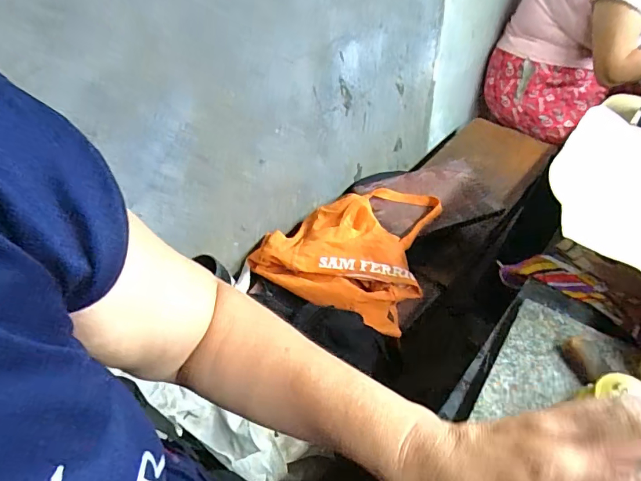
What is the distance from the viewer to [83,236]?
0.193 m

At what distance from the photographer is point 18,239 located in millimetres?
168

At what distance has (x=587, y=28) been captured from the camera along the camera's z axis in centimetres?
106.2

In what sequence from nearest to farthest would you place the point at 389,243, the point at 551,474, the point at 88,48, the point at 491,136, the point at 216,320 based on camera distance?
the point at 551,474 < the point at 216,320 < the point at 88,48 < the point at 389,243 < the point at 491,136

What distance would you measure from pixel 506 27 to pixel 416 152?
1.433ft

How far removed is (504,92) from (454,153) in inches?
9.57

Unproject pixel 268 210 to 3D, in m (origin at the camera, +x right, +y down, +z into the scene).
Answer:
(-0.098, -0.058, 0.864)

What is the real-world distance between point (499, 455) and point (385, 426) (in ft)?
0.217

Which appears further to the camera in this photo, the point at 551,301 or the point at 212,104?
the point at 212,104

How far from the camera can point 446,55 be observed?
1.093 meters

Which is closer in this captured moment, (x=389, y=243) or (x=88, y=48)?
(x=88, y=48)

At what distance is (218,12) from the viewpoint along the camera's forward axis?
613mm

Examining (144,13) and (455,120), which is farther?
(455,120)

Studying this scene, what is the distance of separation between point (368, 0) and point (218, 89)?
34.7 cm

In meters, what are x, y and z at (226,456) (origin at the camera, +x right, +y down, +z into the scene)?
(-0.136, 0.315, 0.644)

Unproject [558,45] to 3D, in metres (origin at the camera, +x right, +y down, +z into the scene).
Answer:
(0.632, -0.517, 1.146)

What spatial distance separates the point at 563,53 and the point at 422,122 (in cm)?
42.9

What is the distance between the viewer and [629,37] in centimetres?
101.1

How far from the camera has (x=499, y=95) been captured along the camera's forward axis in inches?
48.17

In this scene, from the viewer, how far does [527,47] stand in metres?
1.193

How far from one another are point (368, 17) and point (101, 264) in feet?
2.490

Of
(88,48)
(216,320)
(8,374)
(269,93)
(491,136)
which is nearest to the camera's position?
(8,374)

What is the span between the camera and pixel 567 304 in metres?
0.562
